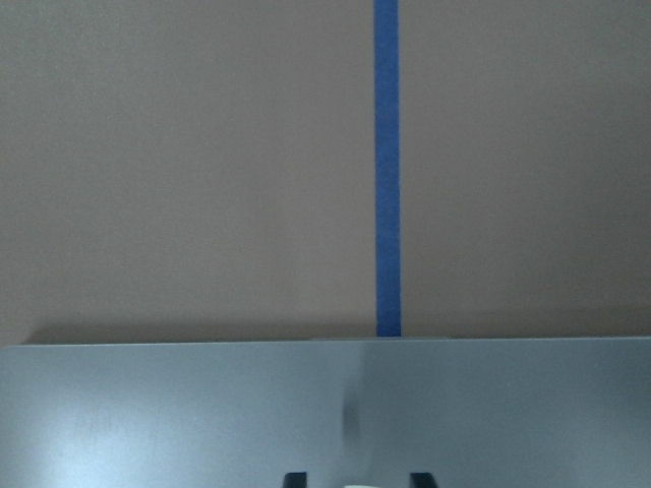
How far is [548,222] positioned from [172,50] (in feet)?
0.556

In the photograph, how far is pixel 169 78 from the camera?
0.197 metres

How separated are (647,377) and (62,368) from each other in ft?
0.749

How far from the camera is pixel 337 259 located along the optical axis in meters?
0.193

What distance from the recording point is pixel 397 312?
191 mm

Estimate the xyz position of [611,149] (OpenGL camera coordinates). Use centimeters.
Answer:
(11.5, 3.9, -18.9)

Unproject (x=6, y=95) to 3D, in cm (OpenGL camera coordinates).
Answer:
(-13.5, 6.4, -19.9)

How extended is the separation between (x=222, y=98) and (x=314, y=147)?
0.044 meters

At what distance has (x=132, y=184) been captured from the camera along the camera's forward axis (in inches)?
7.74

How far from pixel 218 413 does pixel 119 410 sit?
0.039m

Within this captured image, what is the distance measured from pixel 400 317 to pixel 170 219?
10.3 cm

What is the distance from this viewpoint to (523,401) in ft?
0.597

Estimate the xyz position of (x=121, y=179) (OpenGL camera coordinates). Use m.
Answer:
(-0.085, 0.028, -0.197)

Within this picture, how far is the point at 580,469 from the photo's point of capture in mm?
180

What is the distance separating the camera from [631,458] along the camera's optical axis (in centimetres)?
17.9

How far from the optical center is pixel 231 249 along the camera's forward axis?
0.638 ft

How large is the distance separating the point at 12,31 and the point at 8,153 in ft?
0.172

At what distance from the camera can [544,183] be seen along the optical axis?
0.624ft
